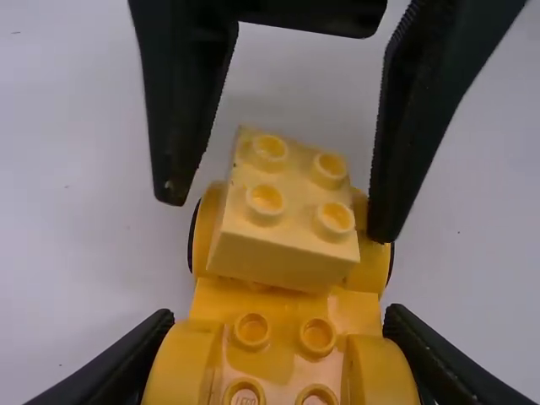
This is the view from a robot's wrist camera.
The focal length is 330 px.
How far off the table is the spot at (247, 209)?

5.0 centimeters

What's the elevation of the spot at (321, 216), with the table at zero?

4.8 centimeters

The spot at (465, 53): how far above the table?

7.7 centimeters

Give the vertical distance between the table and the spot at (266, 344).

2.1 centimeters

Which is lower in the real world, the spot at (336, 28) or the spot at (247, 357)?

The spot at (247, 357)

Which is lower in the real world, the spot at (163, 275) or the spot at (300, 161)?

The spot at (163, 275)

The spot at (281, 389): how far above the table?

1.9 centimeters

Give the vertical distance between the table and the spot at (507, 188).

0.0 centimeters

